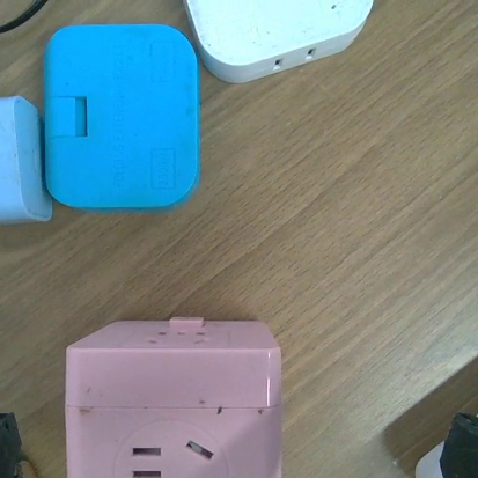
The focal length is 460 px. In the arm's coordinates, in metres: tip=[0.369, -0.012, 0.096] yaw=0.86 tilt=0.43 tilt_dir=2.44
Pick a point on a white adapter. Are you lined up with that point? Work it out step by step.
White adapter: at (251, 39)
Going straight down, the gripper lands at: (229, 412)
Offset right in the image ≈ 0.009 m
Offset up in the image ≈ 0.118 m
Image right, in the arm's axes = (cos(yaw), sin(yaw)) = (cos(0.86), sin(0.86)) = (0.652, 0.758)
Image up, in the arm's axes = (-sin(yaw), cos(yaw)) = (-0.758, 0.652)
Move = offset right · image right + offset up · image up = 0.009 · (0.652, 0.758) + 0.118 · (-0.758, 0.652) = (-0.084, 0.084) m
Goal = tip + move = (0.369, -0.012) + (-0.084, 0.084) = (0.285, 0.072) m
Length of the move = √((-0.084)² + 0.084²) = 0.119 m
Lined up (within 0.02 m)? 0.119 ≥ 0.02, so no
